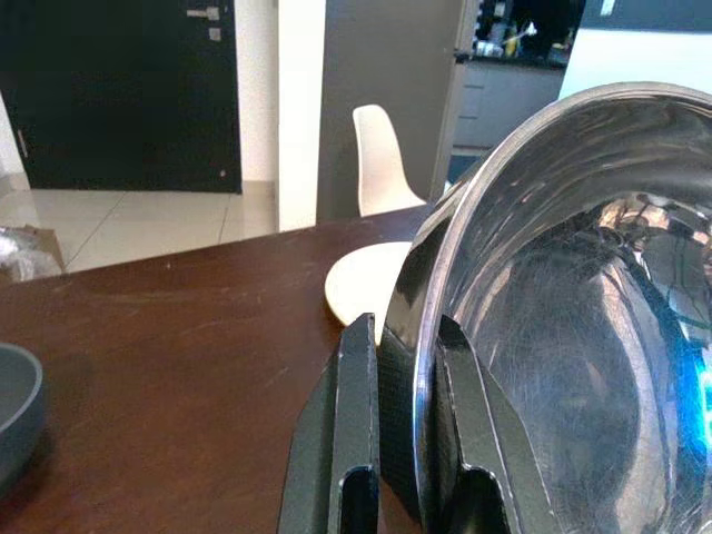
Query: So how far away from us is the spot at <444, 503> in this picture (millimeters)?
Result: Roughly 70 millimeters from the viewpoint.
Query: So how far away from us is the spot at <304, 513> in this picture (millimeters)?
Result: Roughly 61 millimeters from the viewpoint.
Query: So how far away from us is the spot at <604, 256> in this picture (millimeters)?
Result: Roughly 150 millimeters from the viewpoint.
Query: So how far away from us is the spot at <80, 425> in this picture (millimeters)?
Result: Roughly 290 millimeters from the viewpoint.
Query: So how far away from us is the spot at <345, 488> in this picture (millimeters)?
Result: Roughly 63 millimeters from the viewpoint.
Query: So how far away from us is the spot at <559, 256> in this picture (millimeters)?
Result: Roughly 143 millimeters from the viewpoint.
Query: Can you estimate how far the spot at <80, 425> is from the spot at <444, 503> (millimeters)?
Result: Straight line: 303 millimeters.
